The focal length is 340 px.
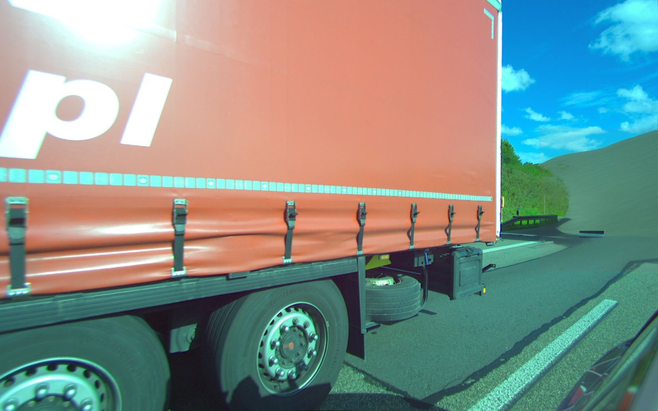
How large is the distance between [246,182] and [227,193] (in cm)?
16

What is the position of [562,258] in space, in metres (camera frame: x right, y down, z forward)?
(6.40, 1.48, 9.13)

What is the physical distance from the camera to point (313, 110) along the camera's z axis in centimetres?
226

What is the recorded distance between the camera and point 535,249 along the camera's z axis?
11085mm

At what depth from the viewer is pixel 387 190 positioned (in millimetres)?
3272

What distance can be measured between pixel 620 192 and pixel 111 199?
15.7 m

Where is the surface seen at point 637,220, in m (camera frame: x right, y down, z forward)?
(11.02, 0.63, 11.96)

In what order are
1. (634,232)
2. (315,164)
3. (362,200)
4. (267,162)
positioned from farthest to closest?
(634,232) → (362,200) → (267,162) → (315,164)

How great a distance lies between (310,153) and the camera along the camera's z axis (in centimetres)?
223

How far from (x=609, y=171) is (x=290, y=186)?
1701cm

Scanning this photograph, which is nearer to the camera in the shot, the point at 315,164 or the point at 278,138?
the point at 278,138

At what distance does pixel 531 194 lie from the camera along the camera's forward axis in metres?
37.6

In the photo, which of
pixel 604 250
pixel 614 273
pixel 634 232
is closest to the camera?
pixel 614 273

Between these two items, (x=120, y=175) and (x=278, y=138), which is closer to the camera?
(x=120, y=175)

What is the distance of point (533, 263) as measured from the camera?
840 centimetres

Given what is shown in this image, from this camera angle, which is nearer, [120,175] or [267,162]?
[120,175]

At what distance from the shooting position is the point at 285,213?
6.86ft

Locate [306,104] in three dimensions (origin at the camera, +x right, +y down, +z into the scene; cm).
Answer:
(-12, -60, 219)

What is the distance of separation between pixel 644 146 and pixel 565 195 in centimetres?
342

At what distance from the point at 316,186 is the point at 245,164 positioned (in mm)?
707

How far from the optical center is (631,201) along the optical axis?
1208 centimetres

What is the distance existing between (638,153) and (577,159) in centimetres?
175

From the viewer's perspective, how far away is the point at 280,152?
2.04m
